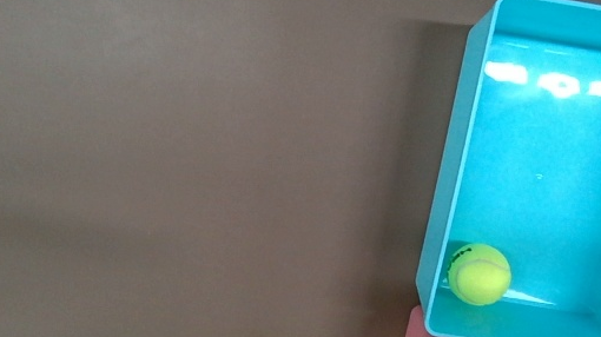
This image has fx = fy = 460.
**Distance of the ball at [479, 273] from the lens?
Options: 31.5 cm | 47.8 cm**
47.8 cm

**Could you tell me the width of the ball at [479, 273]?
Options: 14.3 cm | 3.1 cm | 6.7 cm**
6.7 cm

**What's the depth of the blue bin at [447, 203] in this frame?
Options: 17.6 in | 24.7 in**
17.6 in

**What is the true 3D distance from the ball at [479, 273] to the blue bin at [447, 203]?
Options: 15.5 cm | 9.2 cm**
9.2 cm

